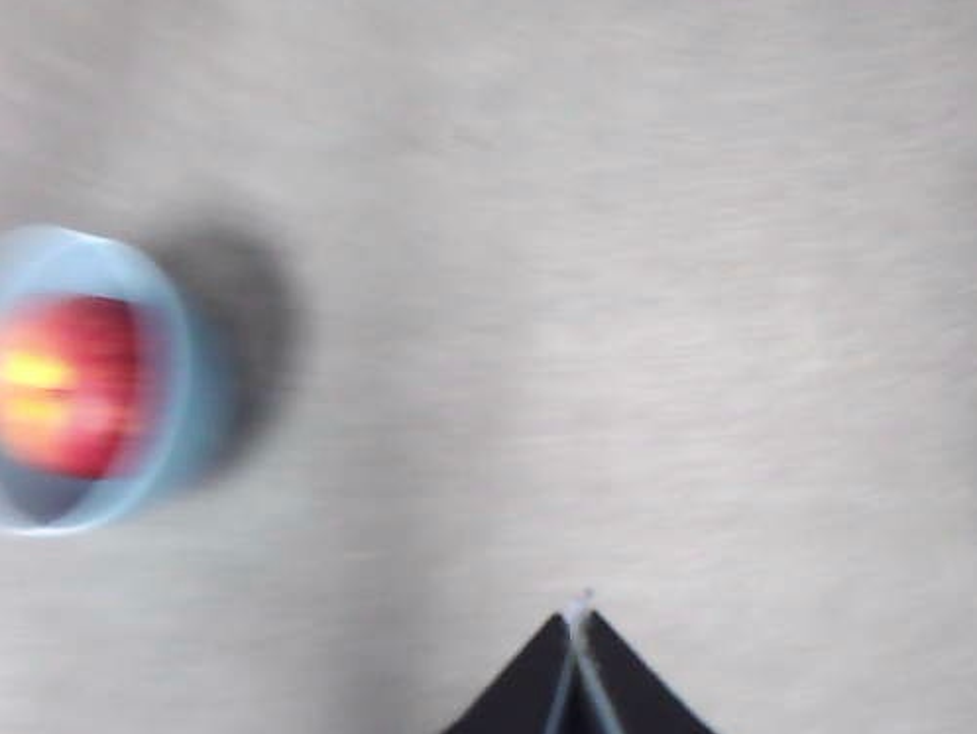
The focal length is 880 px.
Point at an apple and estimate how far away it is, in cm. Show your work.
Location: (59, 363)
Endpoints: (59, 296), (59, 473)
Size in the image = 473 - 296 = 177 px
Actual size ≈ 6.8 cm
Distance from the camera = focal length × actual size / size in the image = 880 × 6.8 / 177 = 33.8 cm
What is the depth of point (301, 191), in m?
0.383
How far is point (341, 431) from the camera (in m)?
0.363
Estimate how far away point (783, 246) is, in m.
0.304
